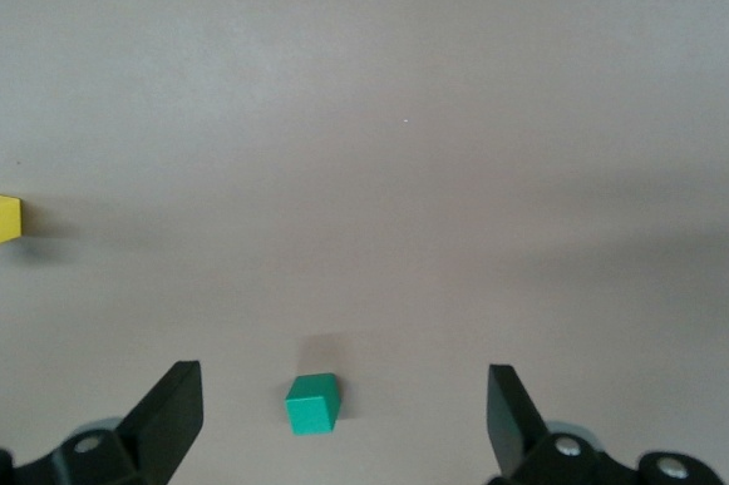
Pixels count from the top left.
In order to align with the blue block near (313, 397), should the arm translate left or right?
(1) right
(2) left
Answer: 2
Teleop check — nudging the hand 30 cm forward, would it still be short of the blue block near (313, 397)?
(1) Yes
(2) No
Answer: 1
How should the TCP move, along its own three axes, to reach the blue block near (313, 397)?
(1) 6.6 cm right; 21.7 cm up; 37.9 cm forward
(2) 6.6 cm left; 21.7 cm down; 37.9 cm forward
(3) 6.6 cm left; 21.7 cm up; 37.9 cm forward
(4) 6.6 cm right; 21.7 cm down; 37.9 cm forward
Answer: 2
